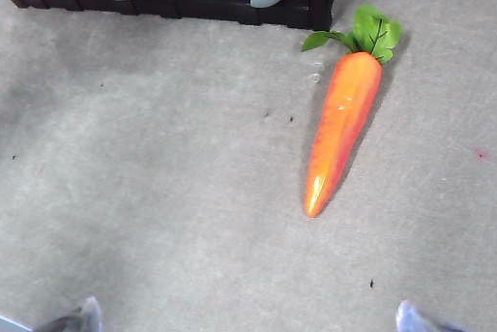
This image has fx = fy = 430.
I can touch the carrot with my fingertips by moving 0.103 metres right, 0.092 metres up and 0.287 metres forward.
